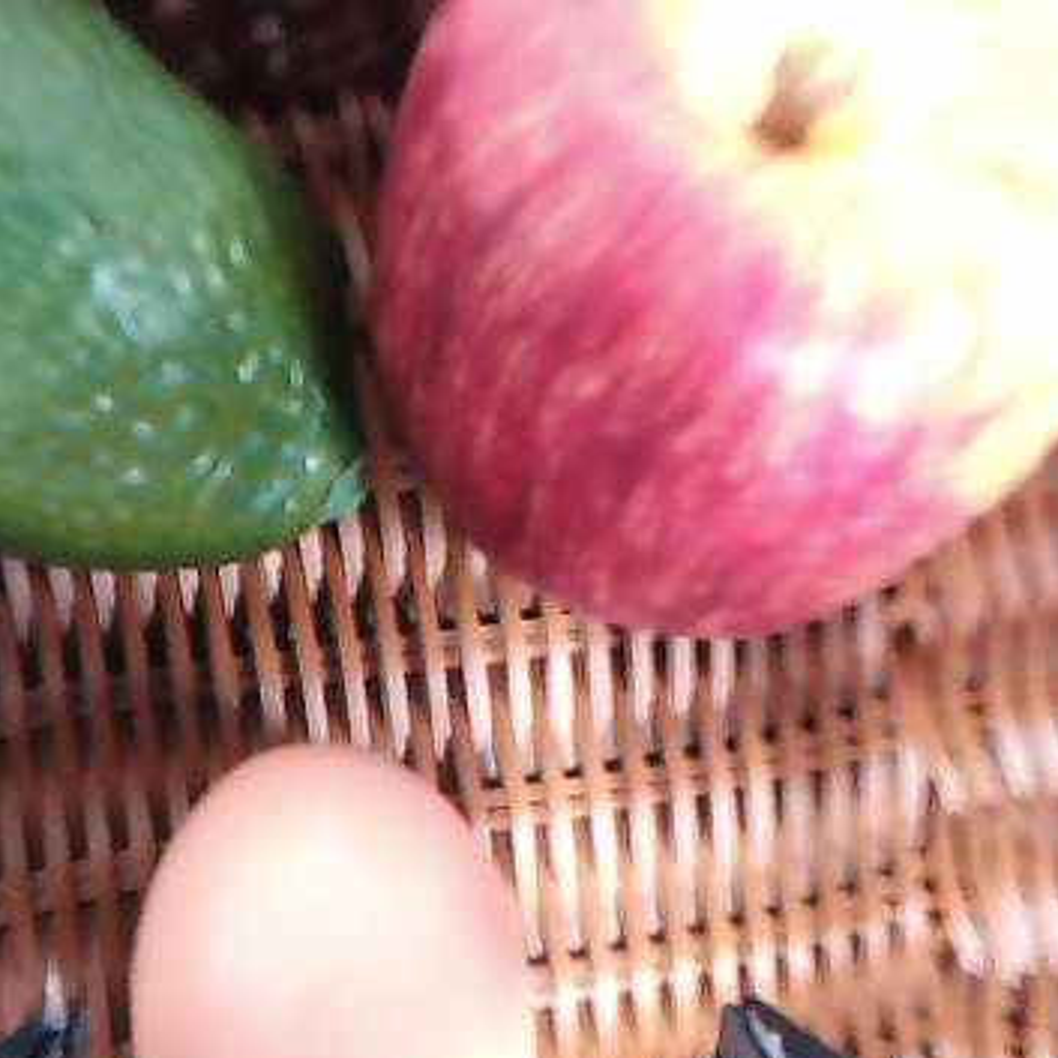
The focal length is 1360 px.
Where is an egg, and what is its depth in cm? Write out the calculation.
Position in the image: (334, 1041)
Edges: (133, 1032), (531, 1032)
Size in the image = 531 - 133 = 398 px
Actual size ≈ 4.2 cm
Distance from the camera = focal length * actual size / size in the image = 1360 * 4.2 / 398 = 14.4 cm
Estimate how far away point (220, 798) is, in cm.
14.5
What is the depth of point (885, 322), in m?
0.105
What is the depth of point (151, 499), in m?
0.133
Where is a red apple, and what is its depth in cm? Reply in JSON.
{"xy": [753, 286], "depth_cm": 10.4}
